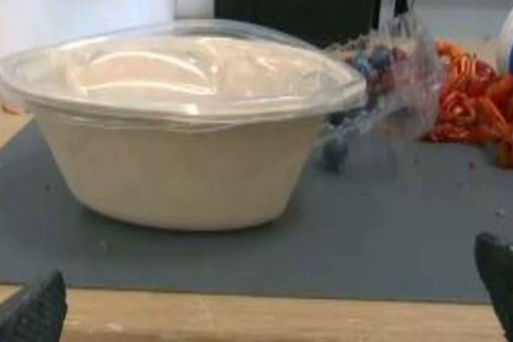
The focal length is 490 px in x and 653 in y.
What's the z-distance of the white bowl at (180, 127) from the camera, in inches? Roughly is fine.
9 in.
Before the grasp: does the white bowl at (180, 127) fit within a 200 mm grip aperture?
Yes.
